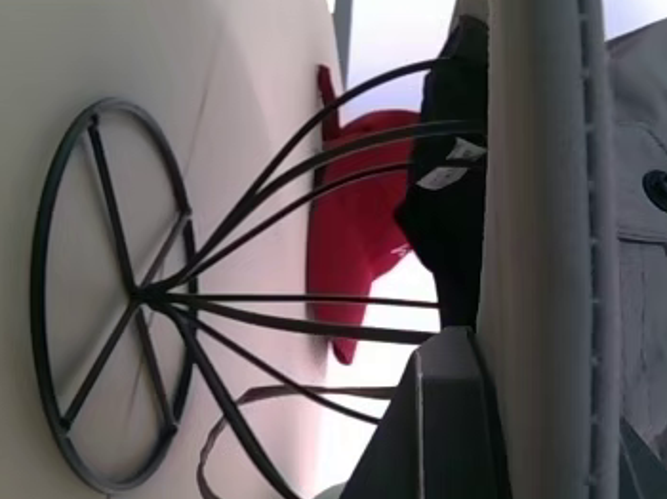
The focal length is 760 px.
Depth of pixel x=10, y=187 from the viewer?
~18.7 centimeters

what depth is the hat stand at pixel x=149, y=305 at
~26.0 centimeters

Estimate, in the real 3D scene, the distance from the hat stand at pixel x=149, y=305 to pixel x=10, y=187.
~8.2 centimeters

